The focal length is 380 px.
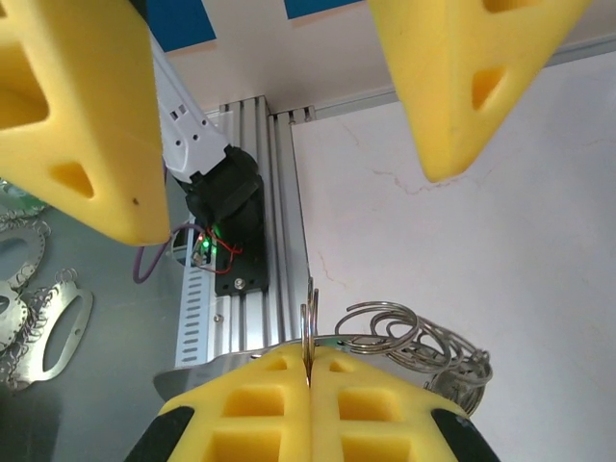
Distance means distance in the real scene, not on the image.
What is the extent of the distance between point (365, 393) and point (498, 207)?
47.8 cm

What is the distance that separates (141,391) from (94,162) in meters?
0.46

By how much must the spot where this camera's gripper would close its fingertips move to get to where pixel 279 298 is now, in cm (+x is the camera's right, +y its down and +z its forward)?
(-3.4, 5.1, 37.8)

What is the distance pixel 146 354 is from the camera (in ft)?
1.51

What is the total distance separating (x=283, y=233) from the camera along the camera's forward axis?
1.735 feet

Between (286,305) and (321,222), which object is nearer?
(286,305)

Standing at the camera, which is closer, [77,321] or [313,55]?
[77,321]

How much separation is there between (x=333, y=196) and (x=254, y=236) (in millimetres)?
127

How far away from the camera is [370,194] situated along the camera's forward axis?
0.54 meters

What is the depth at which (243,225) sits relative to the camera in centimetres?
48.8

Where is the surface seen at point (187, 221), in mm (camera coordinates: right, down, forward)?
(-180, -14, 574)

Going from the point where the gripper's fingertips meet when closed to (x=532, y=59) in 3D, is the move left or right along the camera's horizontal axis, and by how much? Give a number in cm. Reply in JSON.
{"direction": "right", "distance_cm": 3.4}

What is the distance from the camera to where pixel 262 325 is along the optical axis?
456 millimetres

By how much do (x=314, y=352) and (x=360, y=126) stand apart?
57.9 cm

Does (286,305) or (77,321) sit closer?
(286,305)

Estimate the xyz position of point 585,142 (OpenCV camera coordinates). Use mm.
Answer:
(384, -121, 513)

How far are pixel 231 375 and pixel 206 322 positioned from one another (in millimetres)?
419

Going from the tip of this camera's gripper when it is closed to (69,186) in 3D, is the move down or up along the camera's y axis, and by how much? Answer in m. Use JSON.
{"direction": "up", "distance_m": 0.041}

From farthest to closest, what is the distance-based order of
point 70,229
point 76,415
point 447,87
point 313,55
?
point 313,55
point 70,229
point 76,415
point 447,87

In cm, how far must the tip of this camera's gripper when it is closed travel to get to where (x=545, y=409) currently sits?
36.3

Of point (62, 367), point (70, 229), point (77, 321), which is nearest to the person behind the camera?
point (62, 367)

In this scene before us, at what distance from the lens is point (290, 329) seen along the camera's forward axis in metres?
0.45

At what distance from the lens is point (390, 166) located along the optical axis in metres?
0.56

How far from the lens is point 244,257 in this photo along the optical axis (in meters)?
0.50

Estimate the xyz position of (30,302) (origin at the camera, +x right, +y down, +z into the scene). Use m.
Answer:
(-0.398, 0.104, 0.540)

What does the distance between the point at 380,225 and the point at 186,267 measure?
0.27 m

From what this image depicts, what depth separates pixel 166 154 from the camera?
385 millimetres
